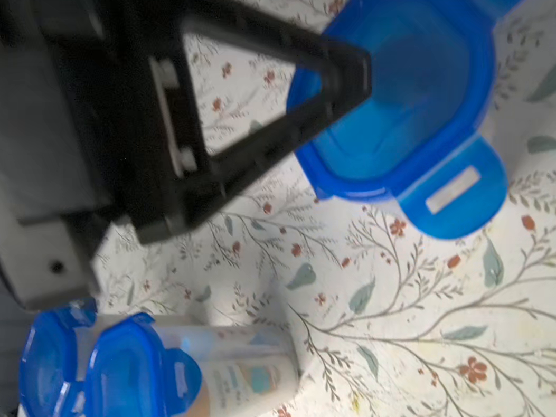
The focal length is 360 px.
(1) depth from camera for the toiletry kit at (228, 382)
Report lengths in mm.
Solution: Estimated at 239 mm.
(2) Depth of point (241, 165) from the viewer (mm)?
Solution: It's about 111 mm away.
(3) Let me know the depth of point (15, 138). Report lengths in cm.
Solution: 6.6 cm from the camera.
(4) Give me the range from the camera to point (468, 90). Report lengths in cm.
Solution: 12.3 cm or so.
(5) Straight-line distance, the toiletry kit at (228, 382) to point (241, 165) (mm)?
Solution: About 181 mm apart.
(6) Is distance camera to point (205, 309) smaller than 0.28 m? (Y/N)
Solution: N.
